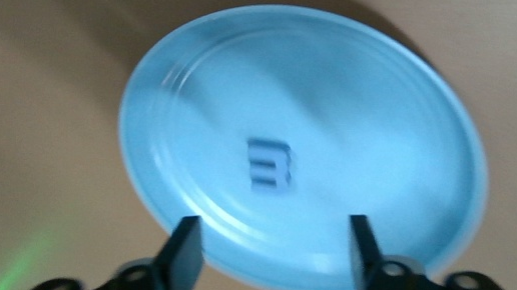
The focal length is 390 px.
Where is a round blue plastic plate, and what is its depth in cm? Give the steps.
Pixel: (277, 122)
Edge pixels: (135, 69), (471, 236)
Span in the image = sqrt((471 - 135)^2 + (236 - 69)^2) = 375 px
Actual span ≈ 19.2 cm
Distance from the camera = focal length * actual span / span in the image = 390 * 19.2 / 375 = 20.0 cm
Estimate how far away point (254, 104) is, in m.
0.21
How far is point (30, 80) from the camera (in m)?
0.25
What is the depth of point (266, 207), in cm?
24.9
